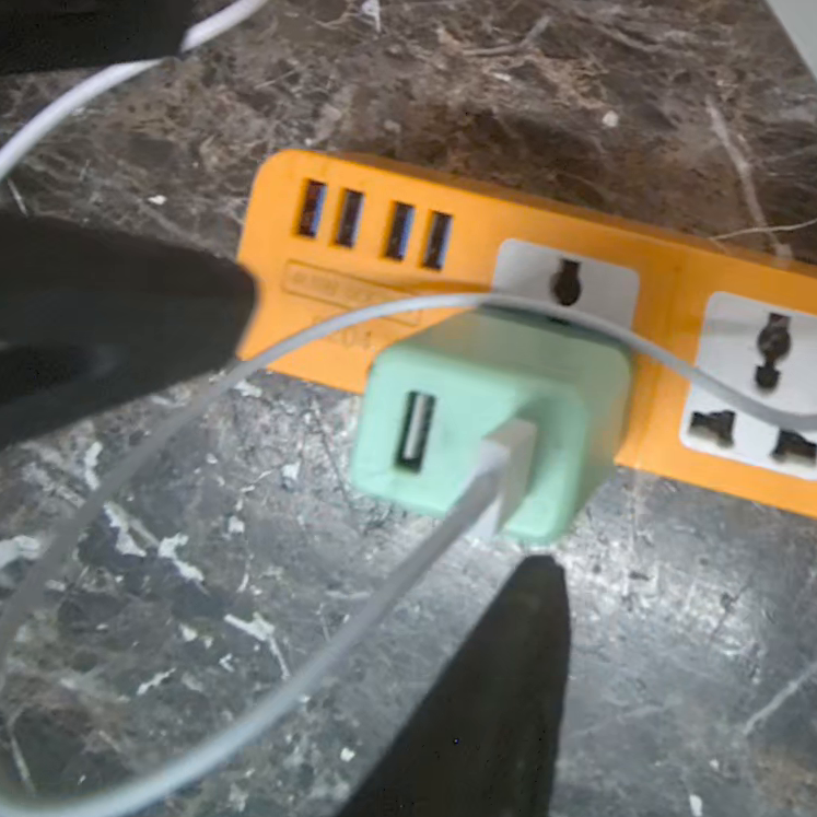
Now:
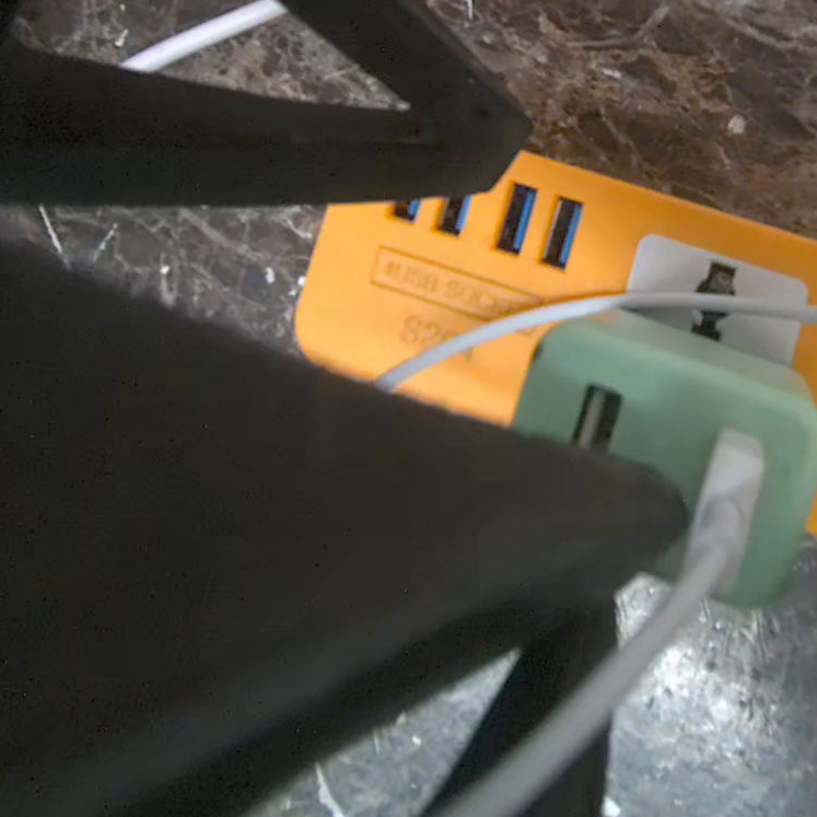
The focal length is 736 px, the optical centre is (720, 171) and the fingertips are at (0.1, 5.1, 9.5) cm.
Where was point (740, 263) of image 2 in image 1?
[584, 258]
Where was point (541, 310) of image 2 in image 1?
[422, 299]
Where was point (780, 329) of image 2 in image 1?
[619, 311]
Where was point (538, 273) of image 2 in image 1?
[419, 275]
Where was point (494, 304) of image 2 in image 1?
[384, 301]
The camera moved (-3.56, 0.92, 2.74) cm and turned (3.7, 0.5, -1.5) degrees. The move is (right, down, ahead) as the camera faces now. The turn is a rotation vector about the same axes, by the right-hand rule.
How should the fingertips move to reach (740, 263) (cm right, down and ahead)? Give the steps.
In image 1: (584, 258)
Lens distortion: small
Corrected for the turn = (584, 258) rotated by (-3.7, -0.5, 1.5) degrees = (573, 303)
Parallax in x = 573 - 740 = -167 px
Pixels from centre = 573 - 720 = -147 px
Depth = (focal length * move right - pixels from centre * move ahead) / parallax = (736 * (-3.56) - (-147) * 2.74) / (-167) = (-2620.16 - (-402.78)) / (-167) = -2217.38 / (-167) = 13.3 cm
Right of the camera: about 0.4 cm
Down from the camera: about 1.5 cm
Offset = (right, down, depth) - fingertips = (0.4, 1.5, 13.3) - (0.1, 5.1, 9.5) = (0.3, -3.6, 3.8) cm
Between the fingers? no
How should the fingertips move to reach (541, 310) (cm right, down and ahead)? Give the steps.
In image 1: (422, 299)
Lens distortion: small
Corrected for the turn = (422, 299) rotated by (-3.7, -0.5, 1.5) degrees = (407, 341)
Parallax in x = 407 - 541 = -134 px
Pixels from centre = 407 - 720 = -313 px
Depth = (focal length * move right - pixels from centre * move ahead) / parallax = (736 * (-3.56) - (-313) * 2.74) / (-134) = (-2620.16 - (-857.62)) / (-134) = -1762.54 / (-134) = 13.2 cm
Right of the camera: about -3.2 cm
Down from the camera: about 2.3 cm
Offset = (right, down, depth) - fingertips = (-3.2, 2.3, 13.2) - (0.1, 5.1, 9.5) = (-3.3, -2.8, 3.7) cm
Between the fingers? no
